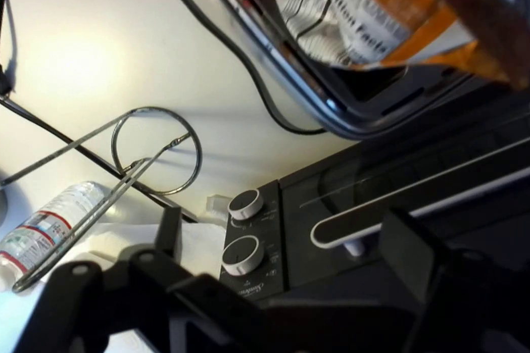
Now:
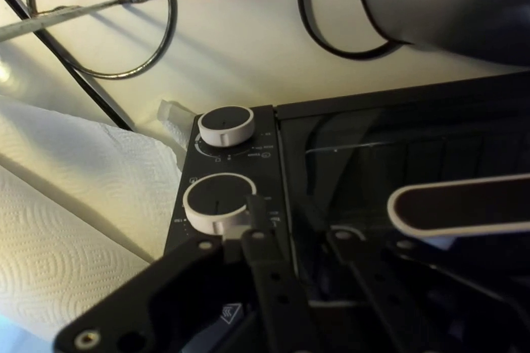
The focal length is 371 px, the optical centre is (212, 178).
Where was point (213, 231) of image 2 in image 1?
[239, 272]
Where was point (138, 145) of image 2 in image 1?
[201, 230]
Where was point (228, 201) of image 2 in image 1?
[243, 253]
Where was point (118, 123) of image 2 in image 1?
[186, 220]
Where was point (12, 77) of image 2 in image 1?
[117, 209]
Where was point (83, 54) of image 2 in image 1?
[154, 184]
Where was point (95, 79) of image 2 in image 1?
[165, 196]
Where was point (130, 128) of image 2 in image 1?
[194, 220]
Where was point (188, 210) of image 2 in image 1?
[224, 265]
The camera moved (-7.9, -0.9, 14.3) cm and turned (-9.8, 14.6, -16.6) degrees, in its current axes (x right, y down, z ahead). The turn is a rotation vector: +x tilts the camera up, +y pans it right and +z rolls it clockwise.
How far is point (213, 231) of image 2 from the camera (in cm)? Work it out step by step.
In image 1: (239, 272)
Lens distortion: small
Corrected for the turn = (239, 272) rotated by (9.8, -14.6, 16.6) degrees = (126, 199)
Parallax in x = 126 − 213 = -87 px
Pixels from centre = 126 − 212 = -86 px
Depth = (focal length × move right − pixels from centre × move ahead) ÷ parallax = (371 × (-7.9) − (-86) × 14.3) ÷ (-87) = (-2930.9 − (-1229.8)) ÷ (-87) = -1701.1 ÷ (-87) = 19.6 cm
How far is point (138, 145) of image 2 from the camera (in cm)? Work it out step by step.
In image 1: (201, 230)
Lens distortion: small
Corrected for the turn = (201, 230) rotated by (9.8, -14.6, 16.6) degrees = (99, 148)
Parallax in x = 99 − 138 = -39 px
Pixels from centre = 99 − 212 = -113 px
Depth = (focal length × move right − pixels from centre × move ahead) ÷ parallax = (371 × (-7.9) − (-113) × 14.3) ÷ (-39) = (-2930.9 − (-1615.9)) ÷ (-39) = -1315 ÷ (-39) = 33.7 cm
